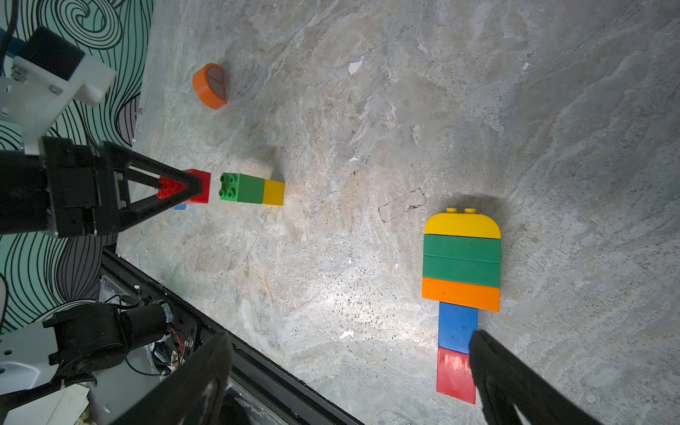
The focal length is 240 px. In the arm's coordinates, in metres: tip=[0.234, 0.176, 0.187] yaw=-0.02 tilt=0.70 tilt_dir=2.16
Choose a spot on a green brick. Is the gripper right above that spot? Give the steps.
Green brick: pixel (447, 269)
Going straight down, the gripper lands at: (421, 276)
Offset right in the image ≈ 0.029 m
Offset up in the image ≈ 0.013 m
Image right, in the arm's axes = (cos(yaw), sin(yaw)) = (cos(-0.02), sin(-0.02)) = (1.000, -0.020)
Image up, in the arm's axes = (-sin(yaw), cos(yaw)) = (0.020, 1.000)
Move = offset right · image right + offset up · image up = 0.029 · (1.000, -0.020) + 0.013 · (0.020, 1.000) = (0.029, 0.012) m
Target = tip + move = (0.234, 0.176) + (0.029, 0.012) = (0.263, 0.188) m
Distance to move = √(0.029² + 0.012²) = 0.031 m
Lined up (within 0.02 m)? 0.031 ≥ 0.02, so no
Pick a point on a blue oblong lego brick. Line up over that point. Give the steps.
Blue oblong lego brick: pixel (457, 317)
Going straight down, the gripper lands at: (421, 276)
Offset right in the image ≈ 0.036 m
Offset up in the image ≈ -0.028 m
Image right, in the arm's axes = (cos(yaw), sin(yaw)) = (cos(-0.02), sin(-0.02)) = (1.000, -0.020)
Image up, in the arm's axes = (-sin(yaw), cos(yaw)) = (0.020, 1.000)
Move = offset right · image right + offset up · image up = 0.036 · (1.000, -0.020) + (-0.028) · (0.020, 1.000) = (0.035, -0.029) m
Target = tip + move = (0.234, 0.176) + (0.035, -0.029) = (0.269, 0.147) m
Distance to move = √(0.035² + (-0.029)²) = 0.045 m
Lined up before moving (within 0.02 m)? 0.045 ≥ 0.02, so no
